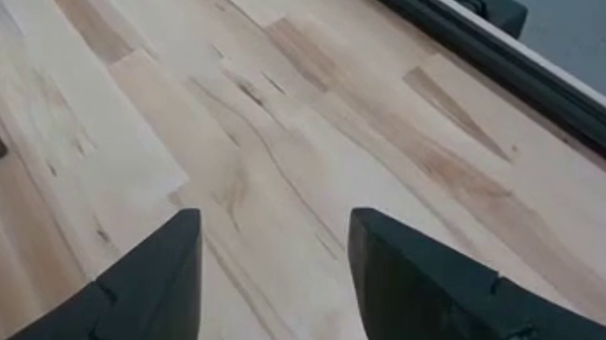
Question: i need the depth for the surface at (x=143, y=103)
[millimeters]
Answer: About 449 millimetres.

Question: The surface at (x=191, y=21) is how far from the camera, in millimeters?
Answer: About 498 millimetres.

Question: Compute the depth of the surface at (x=457, y=7) in camera coordinates. [millimeters]
Answer: About 473 millimetres.

